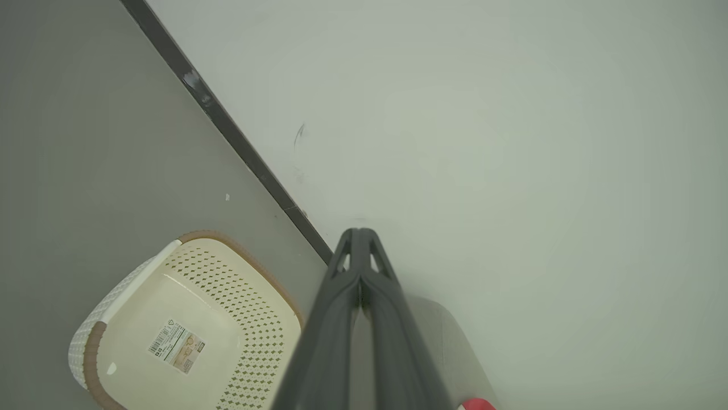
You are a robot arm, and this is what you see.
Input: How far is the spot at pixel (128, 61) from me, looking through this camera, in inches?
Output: 19.2
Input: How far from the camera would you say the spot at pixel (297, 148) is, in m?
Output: 0.630
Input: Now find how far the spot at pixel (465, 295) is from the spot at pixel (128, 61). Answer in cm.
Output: 95.2
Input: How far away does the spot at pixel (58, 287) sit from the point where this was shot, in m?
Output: 0.329
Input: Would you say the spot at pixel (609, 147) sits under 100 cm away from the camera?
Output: Yes
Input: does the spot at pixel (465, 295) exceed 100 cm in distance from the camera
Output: No
